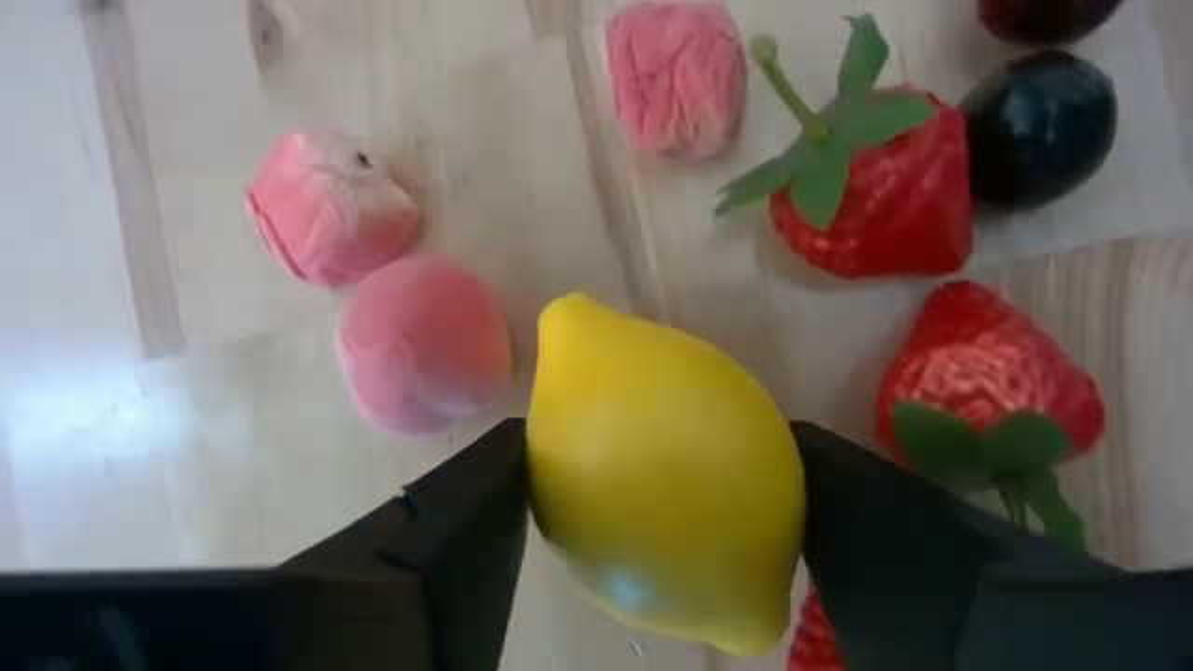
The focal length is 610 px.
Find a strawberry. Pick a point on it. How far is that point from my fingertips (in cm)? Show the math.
Where the fingertips would meet: at (657, 448), depth ≈ 11.0 cm
Strawberry: at (863, 185), depth ≈ 8.9 cm
Forward = object depth - fingertip depth = 8.9 - 11.0 = -2.1 cm
Right of the fingertips ≈ 2.9 cm
Down from the fingertips ≈ -4.2 cm
Straight-line distance = √(forward² + right² + down²) = √((-2.1)² + 2.9² + (-4.2)²) = 5.5 cm
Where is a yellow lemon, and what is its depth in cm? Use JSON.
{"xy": [664, 457], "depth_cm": 8.5}
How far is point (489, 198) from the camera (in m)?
0.129
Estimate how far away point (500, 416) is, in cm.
12.9
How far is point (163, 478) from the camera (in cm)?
14.4
